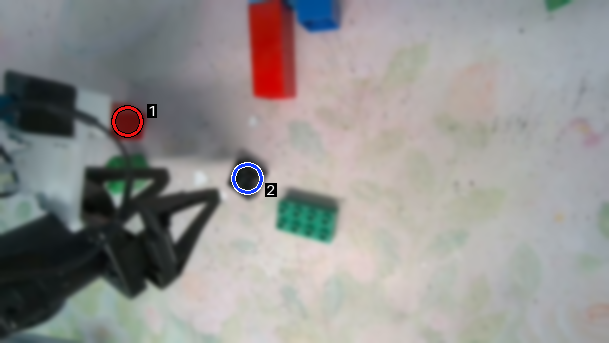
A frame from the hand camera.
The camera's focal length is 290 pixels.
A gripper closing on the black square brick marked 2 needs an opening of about 3.6 centimeters.
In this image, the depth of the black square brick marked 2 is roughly 32.0 centimeters.
